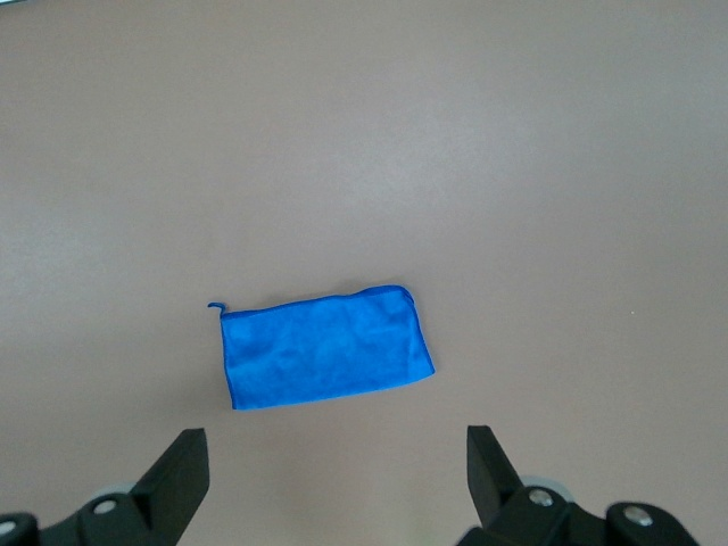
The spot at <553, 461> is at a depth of sixty-six centimetres.
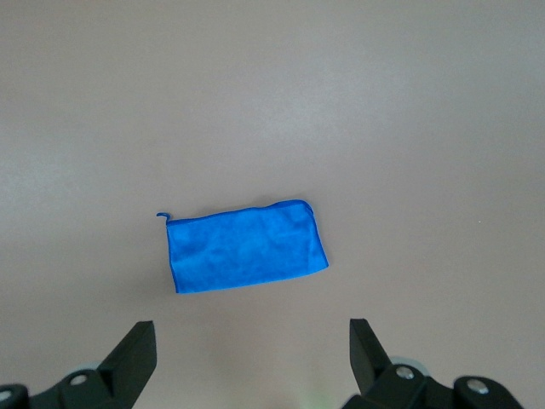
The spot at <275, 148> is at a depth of sixty centimetres.
